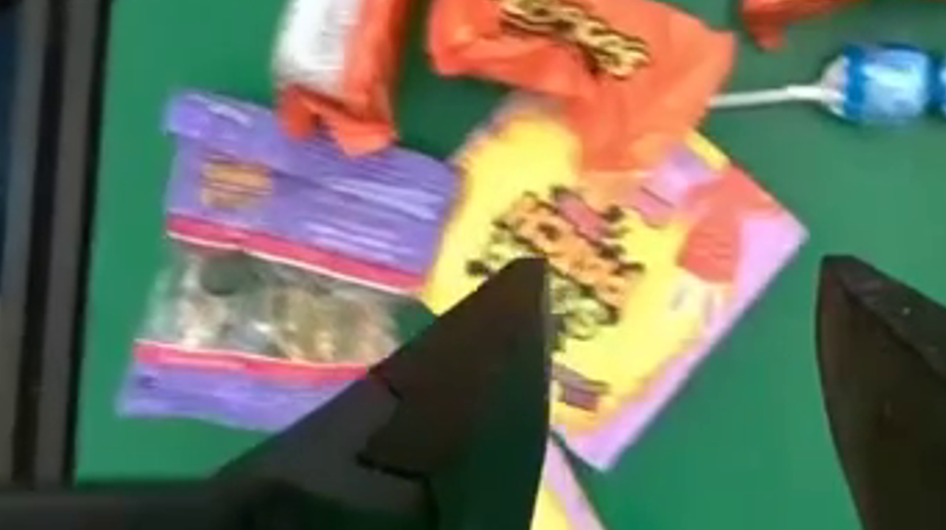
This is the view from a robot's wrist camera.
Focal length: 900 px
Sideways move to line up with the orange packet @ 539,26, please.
Close to 2.5 centimeters left.
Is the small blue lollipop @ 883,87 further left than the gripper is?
no
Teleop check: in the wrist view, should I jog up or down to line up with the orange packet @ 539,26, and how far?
That's 0.7 centimeters up, gripper frame.
